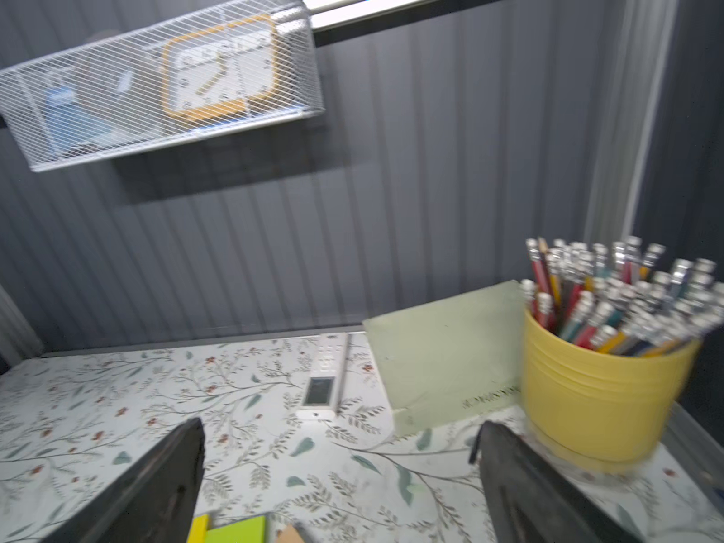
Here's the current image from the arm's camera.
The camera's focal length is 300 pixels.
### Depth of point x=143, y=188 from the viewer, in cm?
approx. 53.1 cm

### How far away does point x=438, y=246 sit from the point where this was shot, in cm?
approx. 54.3 cm

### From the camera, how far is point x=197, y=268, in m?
approx. 0.599 m

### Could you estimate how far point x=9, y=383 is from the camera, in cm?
approx. 58.0 cm

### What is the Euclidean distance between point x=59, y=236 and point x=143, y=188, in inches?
approx. 9.6 in

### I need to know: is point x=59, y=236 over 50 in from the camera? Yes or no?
no

